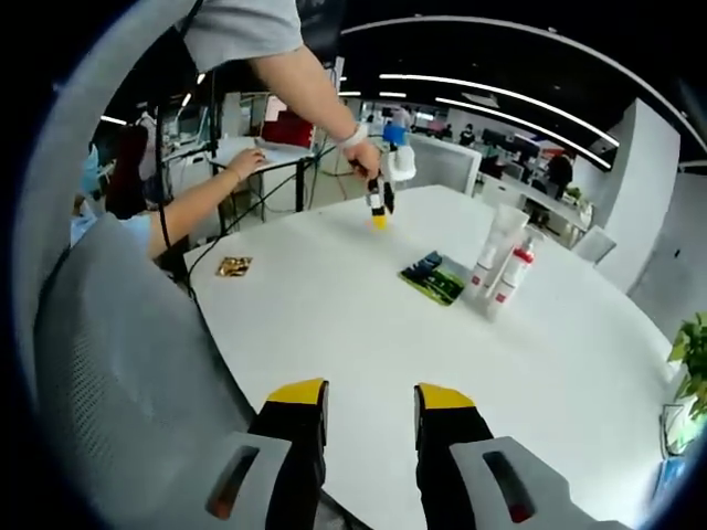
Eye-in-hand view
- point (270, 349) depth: 27.6 cm
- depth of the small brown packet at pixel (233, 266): 39.7 cm
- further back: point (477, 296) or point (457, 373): point (477, 296)
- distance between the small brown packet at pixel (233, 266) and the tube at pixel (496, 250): 47.6 cm
